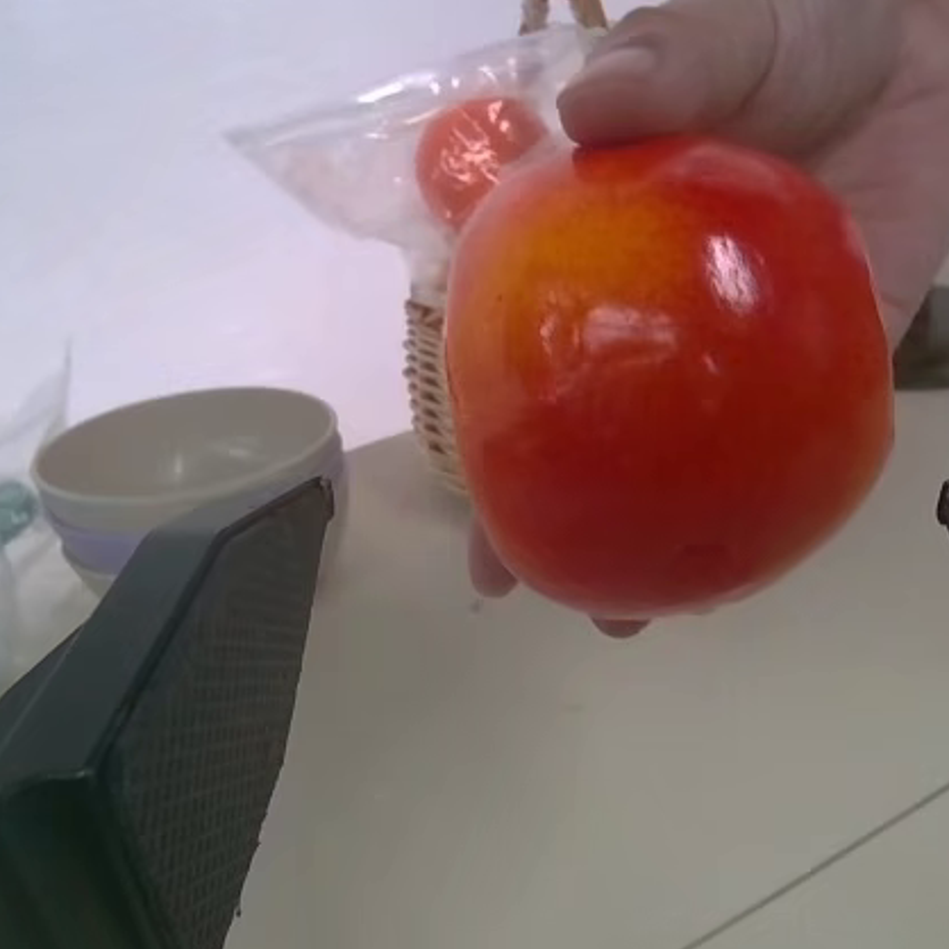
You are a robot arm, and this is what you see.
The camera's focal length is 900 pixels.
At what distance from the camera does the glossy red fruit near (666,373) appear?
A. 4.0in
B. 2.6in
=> A. 4.0in
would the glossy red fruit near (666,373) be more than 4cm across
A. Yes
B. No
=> A. Yes
